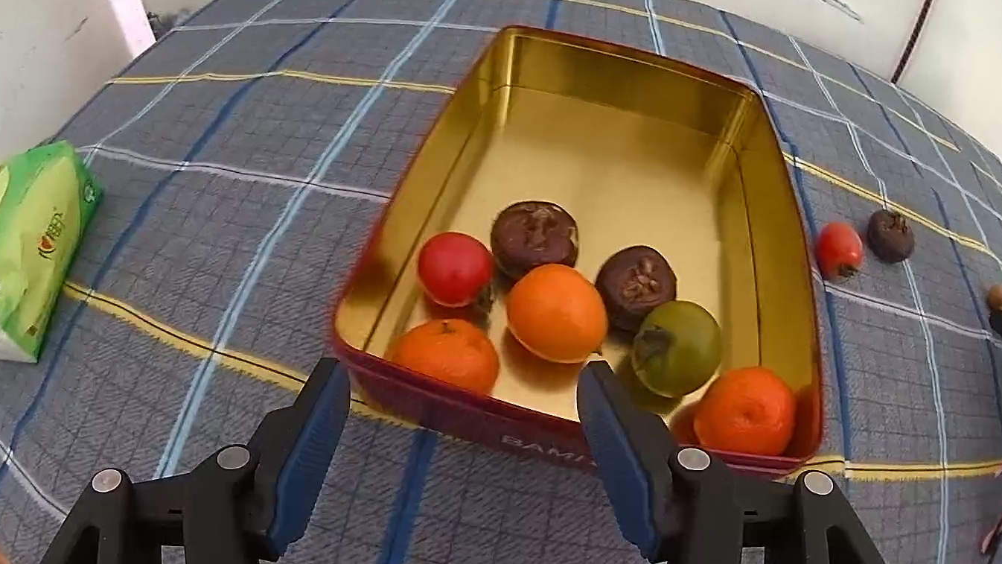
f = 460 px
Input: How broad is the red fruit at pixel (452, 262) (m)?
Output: 0.030m
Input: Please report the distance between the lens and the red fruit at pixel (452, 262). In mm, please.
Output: 183mm
